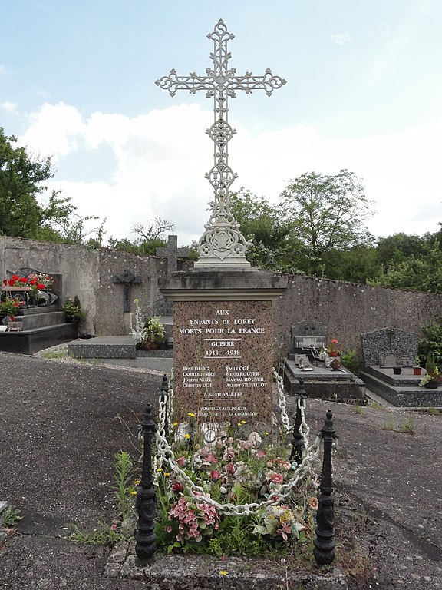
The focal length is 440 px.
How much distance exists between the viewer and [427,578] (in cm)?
267

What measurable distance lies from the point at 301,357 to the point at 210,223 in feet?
21.3

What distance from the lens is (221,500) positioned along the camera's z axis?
3014 mm

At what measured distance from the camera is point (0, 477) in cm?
370

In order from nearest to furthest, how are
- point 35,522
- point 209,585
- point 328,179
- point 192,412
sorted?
point 209,585 < point 35,522 < point 192,412 < point 328,179

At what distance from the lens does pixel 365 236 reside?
22141 mm

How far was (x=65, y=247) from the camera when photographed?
42.1 feet

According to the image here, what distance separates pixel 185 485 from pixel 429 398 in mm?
7278

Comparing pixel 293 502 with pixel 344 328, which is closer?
pixel 293 502

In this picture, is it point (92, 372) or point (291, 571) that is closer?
point (291, 571)

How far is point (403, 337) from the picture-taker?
11.2 m

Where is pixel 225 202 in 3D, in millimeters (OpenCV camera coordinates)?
(44, -967, 4562)

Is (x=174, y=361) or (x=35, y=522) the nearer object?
(x=35, y=522)

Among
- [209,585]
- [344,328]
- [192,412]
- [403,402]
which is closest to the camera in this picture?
[209,585]

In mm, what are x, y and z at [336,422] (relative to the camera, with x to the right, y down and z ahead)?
(1584, 1752, 5984)

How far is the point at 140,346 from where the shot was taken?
9656 mm

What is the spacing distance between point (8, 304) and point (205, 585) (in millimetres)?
8788

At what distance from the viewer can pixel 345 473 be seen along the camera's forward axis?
4.20 m

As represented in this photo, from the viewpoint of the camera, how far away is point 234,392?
4.36 metres

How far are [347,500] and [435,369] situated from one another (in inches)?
251

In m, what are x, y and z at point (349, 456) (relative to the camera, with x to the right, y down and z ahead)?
(1.38, 1.74, 4.69)

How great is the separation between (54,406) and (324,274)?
58.4ft

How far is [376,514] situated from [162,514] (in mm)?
1713
